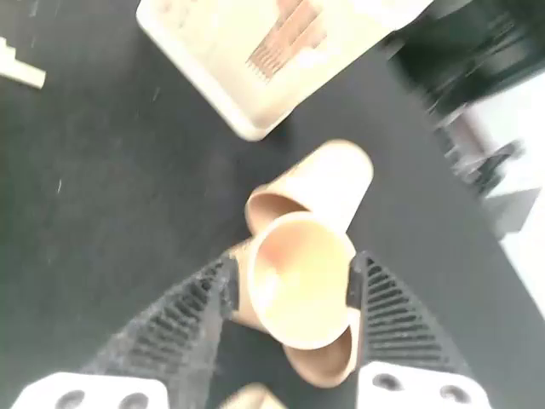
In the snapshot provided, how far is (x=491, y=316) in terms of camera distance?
1.294ft

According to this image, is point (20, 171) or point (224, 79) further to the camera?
point (224, 79)

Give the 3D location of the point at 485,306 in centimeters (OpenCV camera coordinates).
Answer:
(22.0, 10.8, 39.3)

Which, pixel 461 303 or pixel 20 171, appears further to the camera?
pixel 461 303

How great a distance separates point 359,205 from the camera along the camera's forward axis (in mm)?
345

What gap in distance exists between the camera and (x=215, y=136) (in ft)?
0.967

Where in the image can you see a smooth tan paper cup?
(297, 285)

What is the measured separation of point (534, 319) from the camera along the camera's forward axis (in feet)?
1.390

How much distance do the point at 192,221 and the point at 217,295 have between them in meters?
0.172

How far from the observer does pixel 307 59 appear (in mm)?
249

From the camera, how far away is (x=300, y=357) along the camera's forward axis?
11.53 inches

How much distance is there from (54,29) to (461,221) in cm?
39.3

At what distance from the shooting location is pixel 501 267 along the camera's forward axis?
414mm

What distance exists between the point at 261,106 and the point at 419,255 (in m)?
0.204

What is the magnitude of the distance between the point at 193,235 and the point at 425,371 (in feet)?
0.697

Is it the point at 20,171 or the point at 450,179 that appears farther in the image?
the point at 450,179

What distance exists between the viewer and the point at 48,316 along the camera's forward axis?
0.226 meters

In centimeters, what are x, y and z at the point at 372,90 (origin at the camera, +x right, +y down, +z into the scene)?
(10.2, -10.6, 38.0)
